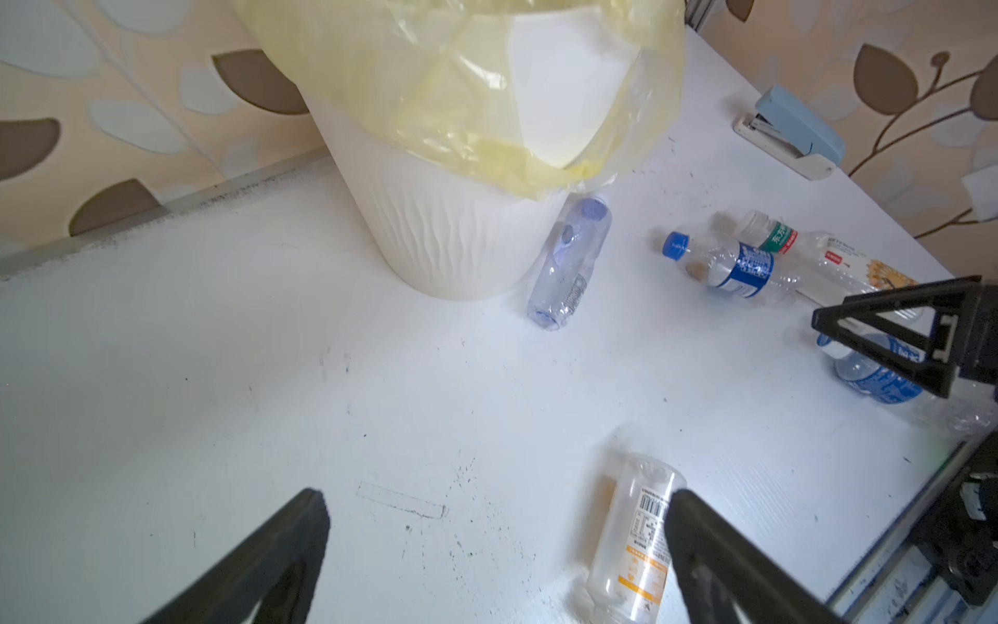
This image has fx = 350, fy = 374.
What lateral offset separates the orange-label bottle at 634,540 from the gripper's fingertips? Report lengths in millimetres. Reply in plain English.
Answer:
114 millimeters to the right, more or less.
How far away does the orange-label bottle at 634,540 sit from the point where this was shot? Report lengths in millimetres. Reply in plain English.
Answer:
The orange-label bottle at 634,540 sits about 290 millimeters away.
